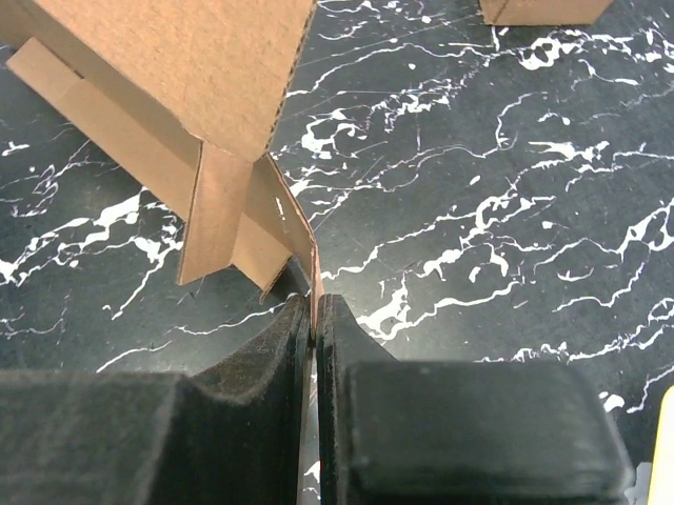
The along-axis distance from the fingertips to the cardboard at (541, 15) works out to 273mm.
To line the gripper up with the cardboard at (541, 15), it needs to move 176mm to the right.
